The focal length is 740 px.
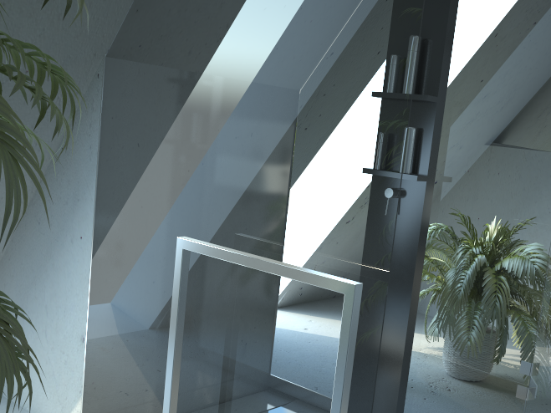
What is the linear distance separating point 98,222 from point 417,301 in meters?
1.24

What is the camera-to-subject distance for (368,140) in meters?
1.82

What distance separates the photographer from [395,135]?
1.77 meters

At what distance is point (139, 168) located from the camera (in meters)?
2.43

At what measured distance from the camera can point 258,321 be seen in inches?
81.8

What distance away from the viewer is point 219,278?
218 centimetres

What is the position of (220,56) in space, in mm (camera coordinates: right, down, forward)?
(-157, -429, 2165)

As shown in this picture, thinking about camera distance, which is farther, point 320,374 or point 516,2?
point 516,2

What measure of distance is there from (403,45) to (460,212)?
1153 millimetres

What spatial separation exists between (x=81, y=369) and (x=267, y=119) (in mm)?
1226

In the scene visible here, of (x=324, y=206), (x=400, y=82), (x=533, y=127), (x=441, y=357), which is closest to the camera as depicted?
(x=400, y=82)

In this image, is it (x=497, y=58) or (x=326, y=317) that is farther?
(x=497, y=58)

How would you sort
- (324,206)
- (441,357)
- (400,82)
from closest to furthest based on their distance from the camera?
(400,82) < (324,206) < (441,357)

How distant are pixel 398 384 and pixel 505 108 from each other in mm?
1135

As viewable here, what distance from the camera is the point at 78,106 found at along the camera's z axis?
2.65 m

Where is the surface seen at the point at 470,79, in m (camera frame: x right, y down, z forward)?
(0.72, -0.47, 2.73)

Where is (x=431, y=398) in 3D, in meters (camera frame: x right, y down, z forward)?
(0.61, 0.75, 2.84)

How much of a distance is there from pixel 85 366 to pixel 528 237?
5.36 ft

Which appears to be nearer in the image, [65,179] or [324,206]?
[324,206]

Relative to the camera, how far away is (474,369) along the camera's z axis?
272 cm

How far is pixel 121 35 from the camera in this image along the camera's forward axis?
2475 mm

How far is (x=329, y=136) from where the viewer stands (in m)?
1.90

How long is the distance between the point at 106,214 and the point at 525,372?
5.15ft
